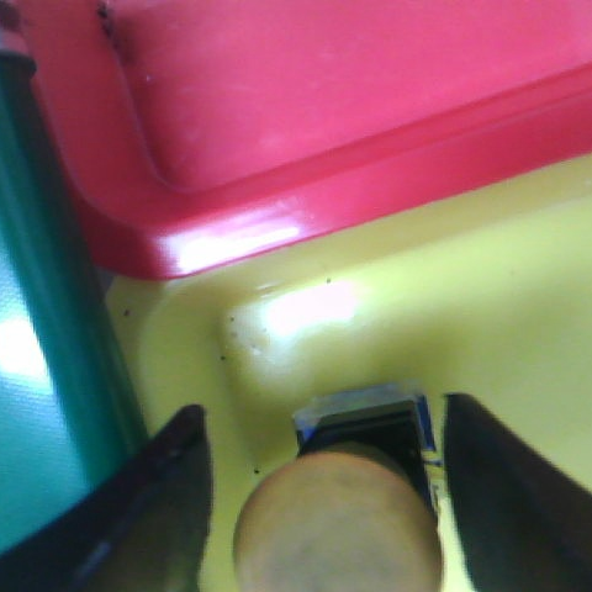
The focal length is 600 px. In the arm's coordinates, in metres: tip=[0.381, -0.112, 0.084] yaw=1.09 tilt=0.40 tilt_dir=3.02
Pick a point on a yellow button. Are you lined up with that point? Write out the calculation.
Yellow button: at (344, 529)
Going straight down, the gripper lands at: (331, 447)
Gap right in the picture ≈ 0.003 m
Gap up in the picture ≈ -0.012 m
Picture right, in the arm's axes = (cos(yaw), sin(yaw)) = (cos(1.09), sin(1.09)) = (0.462, 0.887)
Picture up, in the arm's axes = (-sin(yaw), cos(yaw)) = (-0.887, 0.462)
Move = gap right × picture right + gap up × picture up = 0.003 × (0.462, 0.887) + (-0.012) × (-0.887, 0.462) = (0.012, -0.003) m
Goal = tip + move = (0.381, -0.112) + (0.012, -0.003) = (0.393, -0.115) m
Distance to move = √(0.012² + (-0.003)²) = 0.012 m
Lined up (within 0.02 m)? 0.012 < 0.02, so yes
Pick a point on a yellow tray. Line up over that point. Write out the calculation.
Yellow tray: at (570, 321)
Going straight down, the gripper lands at: (331, 447)
Gap right in the picture ≈ 0.062 m
Gap up in the picture ≈ 0.020 m
Picture right, in the arm's axes = (cos(yaw), sin(yaw)) = (cos(1.09), sin(1.09)) = (0.462, 0.887)
Picture up, in the arm's axes = (-sin(yaw), cos(yaw)) = (-0.887, 0.462)
Move = gap right × picture right + gap up × picture up = 0.062 × (0.462, 0.887) + 0.020 × (-0.887, 0.462) = (0.011, 0.064) m
Goal = tip + move = (0.381, -0.112) + (0.011, 0.064) = (0.392, -0.048) m
Distance to move = √(0.011² + 0.064²) = 0.065 m
Lined up to begin with (within 0.02 m)? 0.065 ≥ 0.02, so no
